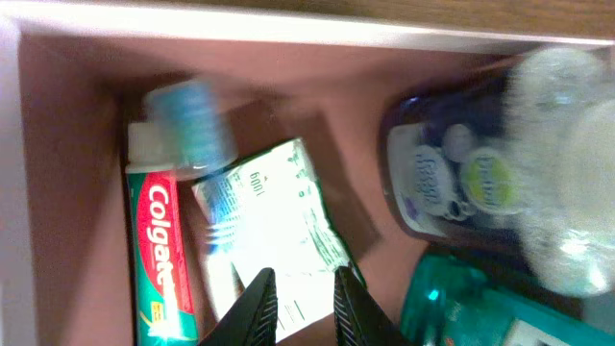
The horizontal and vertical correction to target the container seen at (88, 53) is seven centimetres to the left and six centimetres up.
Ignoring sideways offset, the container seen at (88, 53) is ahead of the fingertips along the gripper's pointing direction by three centimetres.
